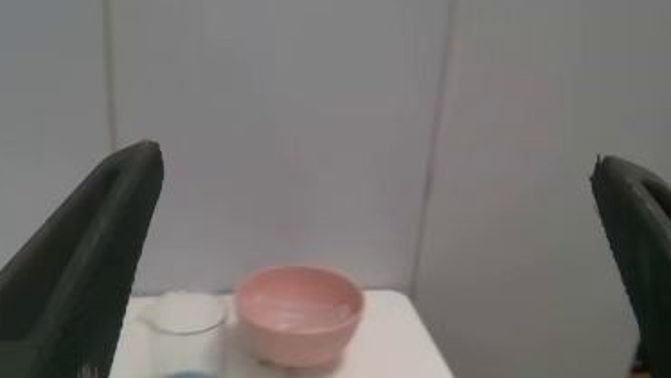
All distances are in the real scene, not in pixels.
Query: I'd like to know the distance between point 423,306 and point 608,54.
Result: 426 mm.
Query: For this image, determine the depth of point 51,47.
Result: 648 mm.
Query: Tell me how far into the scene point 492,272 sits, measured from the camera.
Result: 857 mm.
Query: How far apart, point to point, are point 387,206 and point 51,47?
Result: 451 mm.
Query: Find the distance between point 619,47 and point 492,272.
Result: 351 mm.
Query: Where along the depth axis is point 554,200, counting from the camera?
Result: 833 mm.
